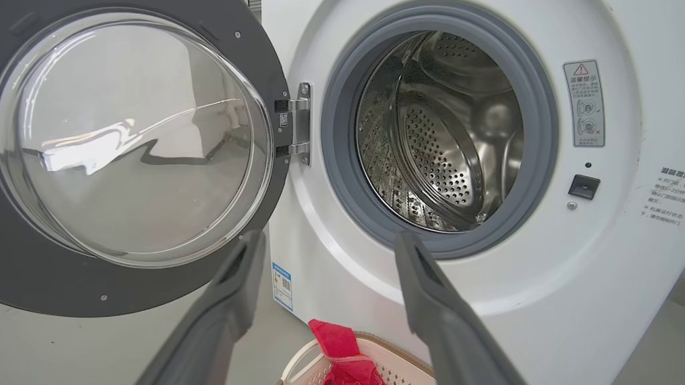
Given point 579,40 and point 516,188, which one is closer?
point 579,40

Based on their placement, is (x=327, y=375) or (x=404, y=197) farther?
(x=404, y=197)

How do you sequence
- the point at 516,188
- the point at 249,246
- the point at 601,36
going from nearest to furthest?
the point at 249,246
the point at 601,36
the point at 516,188

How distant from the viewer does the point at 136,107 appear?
0.390 metres

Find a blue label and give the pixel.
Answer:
[281, 286]

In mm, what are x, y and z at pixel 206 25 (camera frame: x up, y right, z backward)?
(220, -179, -427)

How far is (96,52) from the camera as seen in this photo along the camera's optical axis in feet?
1.163

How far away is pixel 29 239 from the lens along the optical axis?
361mm

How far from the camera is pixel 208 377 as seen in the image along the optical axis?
63 mm

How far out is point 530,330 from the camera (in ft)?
1.288

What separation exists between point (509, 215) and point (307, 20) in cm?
39.1

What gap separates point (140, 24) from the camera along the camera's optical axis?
379mm

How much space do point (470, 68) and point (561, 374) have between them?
0.572 meters

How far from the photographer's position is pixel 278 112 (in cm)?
53.2

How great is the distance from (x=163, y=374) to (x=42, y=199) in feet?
1.430

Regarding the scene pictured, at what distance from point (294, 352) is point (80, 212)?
0.497m

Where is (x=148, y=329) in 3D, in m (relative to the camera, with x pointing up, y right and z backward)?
(-0.323, -0.459, -0.714)

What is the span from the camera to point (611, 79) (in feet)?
1.017
